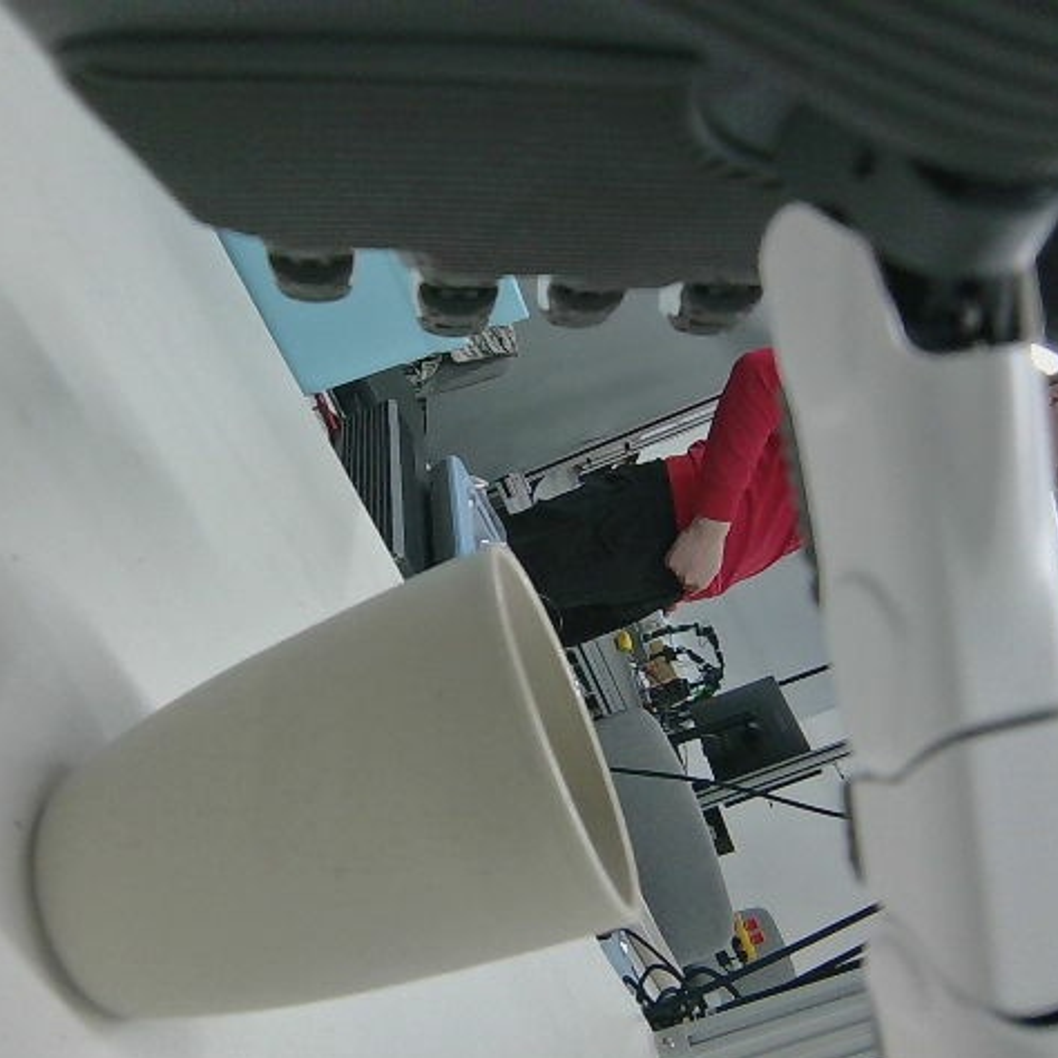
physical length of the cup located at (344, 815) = 12cm
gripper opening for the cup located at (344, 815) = 6cm
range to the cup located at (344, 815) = 16cm
